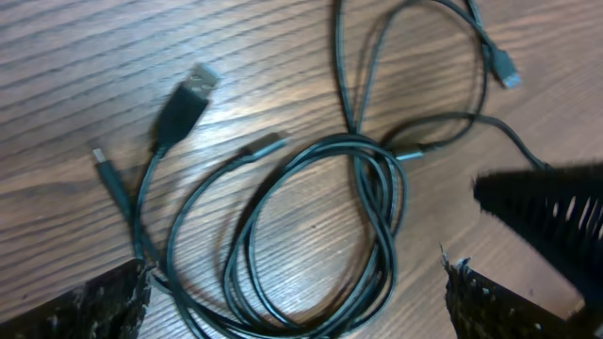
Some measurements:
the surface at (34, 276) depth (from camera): 5.6 in
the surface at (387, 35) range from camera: 8.4 in
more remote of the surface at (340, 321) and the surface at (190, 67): the surface at (340, 321)
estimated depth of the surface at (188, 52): 6.3 in
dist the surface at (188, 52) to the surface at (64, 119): 2.6 in
